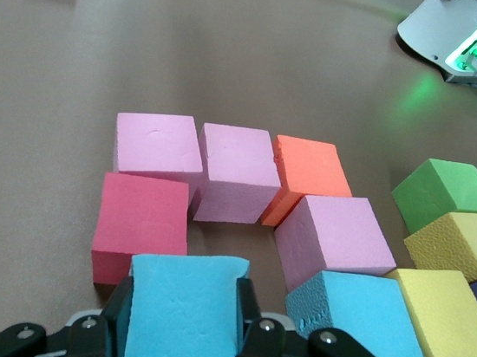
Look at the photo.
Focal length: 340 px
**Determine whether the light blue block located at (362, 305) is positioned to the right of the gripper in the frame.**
Yes

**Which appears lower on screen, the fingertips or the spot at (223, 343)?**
The spot at (223, 343)

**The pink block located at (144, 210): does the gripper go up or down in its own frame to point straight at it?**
Up

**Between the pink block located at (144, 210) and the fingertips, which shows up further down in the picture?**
The fingertips

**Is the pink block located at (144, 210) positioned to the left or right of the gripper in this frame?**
Left

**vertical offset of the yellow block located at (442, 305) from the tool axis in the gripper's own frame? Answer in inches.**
Down by 1.3 in

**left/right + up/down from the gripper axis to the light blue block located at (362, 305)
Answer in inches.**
Right by 4.4 in, down by 1.0 in

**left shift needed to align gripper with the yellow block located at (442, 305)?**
No

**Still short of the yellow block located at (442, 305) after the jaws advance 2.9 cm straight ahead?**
Yes

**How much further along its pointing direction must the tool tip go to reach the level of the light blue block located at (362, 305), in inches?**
Approx. 2.2 in

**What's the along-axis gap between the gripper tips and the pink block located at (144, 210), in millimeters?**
Approx. 61 mm

